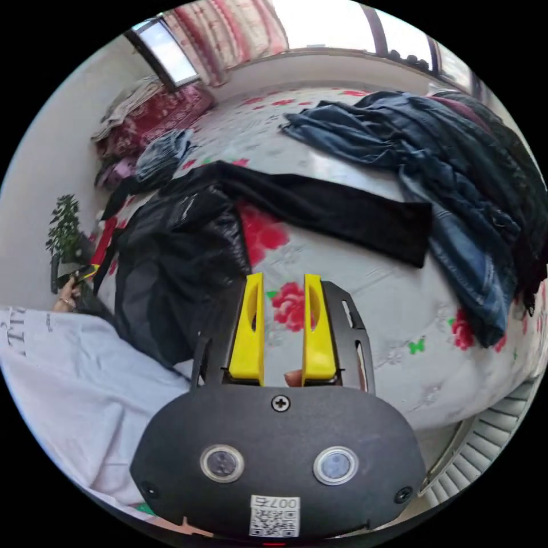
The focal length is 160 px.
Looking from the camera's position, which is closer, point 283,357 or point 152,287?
point 283,357

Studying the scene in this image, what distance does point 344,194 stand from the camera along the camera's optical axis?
27.0cm

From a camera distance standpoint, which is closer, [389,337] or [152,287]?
[389,337]

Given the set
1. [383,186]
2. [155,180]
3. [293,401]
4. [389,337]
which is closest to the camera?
[293,401]

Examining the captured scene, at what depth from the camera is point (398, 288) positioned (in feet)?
0.685

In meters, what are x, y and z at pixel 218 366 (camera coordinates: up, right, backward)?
(-0.037, -0.025, -0.060)

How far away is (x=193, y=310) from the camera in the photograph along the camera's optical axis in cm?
28.7

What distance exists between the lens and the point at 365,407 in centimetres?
3.9

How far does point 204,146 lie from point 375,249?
79.7 centimetres

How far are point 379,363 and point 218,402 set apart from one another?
9.22 inches

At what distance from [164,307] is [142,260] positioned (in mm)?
178

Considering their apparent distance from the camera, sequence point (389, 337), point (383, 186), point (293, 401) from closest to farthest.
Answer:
point (293, 401) → point (389, 337) → point (383, 186)

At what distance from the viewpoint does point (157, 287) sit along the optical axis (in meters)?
0.312

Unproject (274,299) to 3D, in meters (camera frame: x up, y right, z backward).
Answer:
(-0.032, -0.002, -0.252)

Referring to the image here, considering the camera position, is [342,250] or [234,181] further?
[234,181]

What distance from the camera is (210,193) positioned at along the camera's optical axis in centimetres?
36.1

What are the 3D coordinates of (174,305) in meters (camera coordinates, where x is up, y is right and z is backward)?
(-0.054, -0.210, -0.292)

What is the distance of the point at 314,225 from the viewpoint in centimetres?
26.6

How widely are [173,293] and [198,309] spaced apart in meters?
0.077

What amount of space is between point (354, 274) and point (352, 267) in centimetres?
1.2

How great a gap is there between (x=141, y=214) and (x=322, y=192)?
0.600m

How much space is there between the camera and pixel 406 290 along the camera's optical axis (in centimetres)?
20.4

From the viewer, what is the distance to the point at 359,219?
0.818 feet
